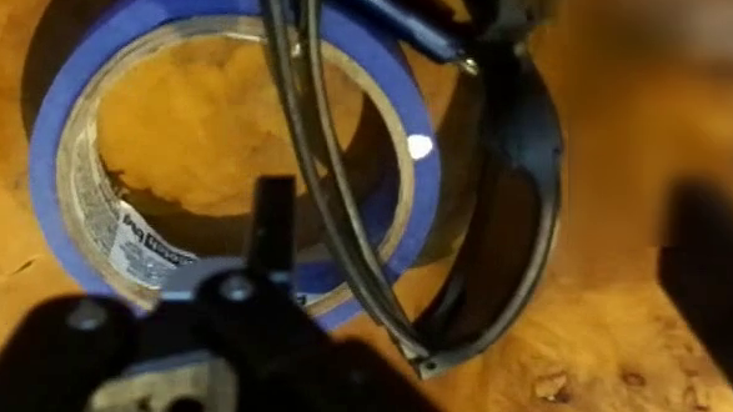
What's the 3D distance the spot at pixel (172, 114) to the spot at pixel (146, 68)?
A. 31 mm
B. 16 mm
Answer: B.
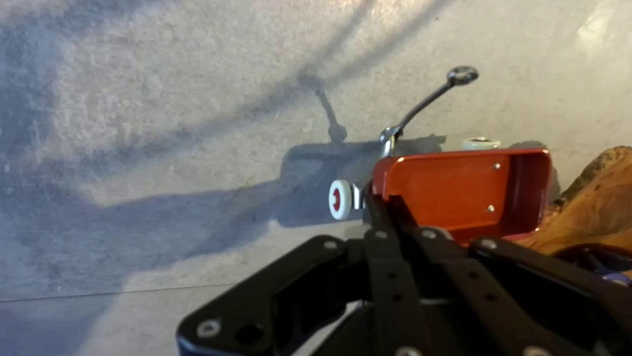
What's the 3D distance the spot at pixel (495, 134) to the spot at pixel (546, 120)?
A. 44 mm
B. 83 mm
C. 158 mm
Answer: A.
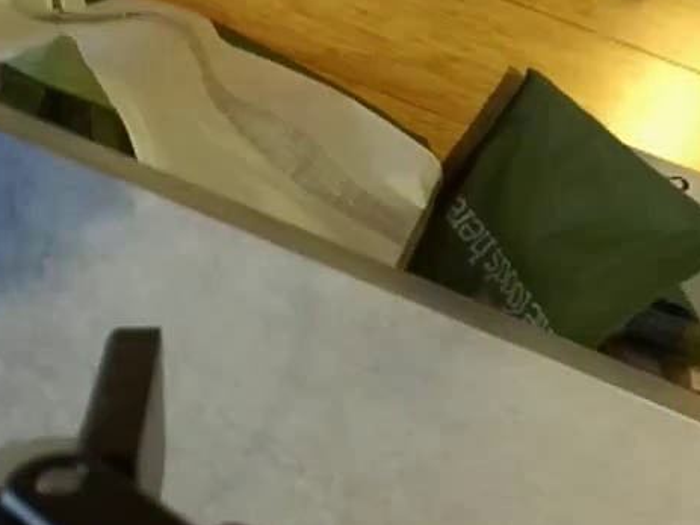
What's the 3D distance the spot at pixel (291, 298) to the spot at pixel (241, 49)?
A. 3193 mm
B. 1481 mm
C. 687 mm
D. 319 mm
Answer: C.
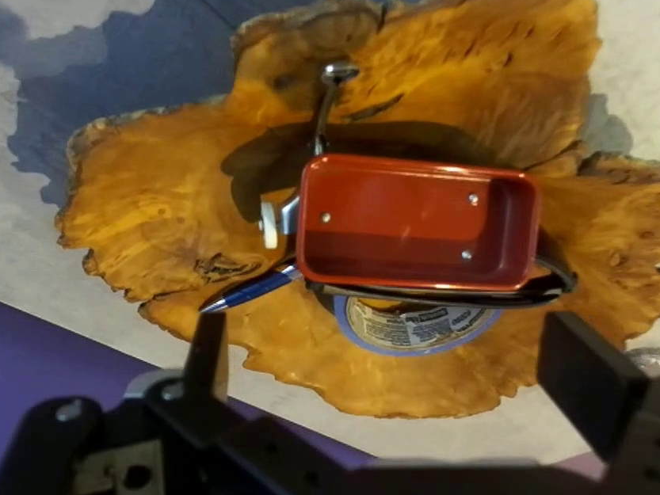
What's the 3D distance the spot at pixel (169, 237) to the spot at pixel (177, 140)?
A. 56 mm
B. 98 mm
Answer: A.
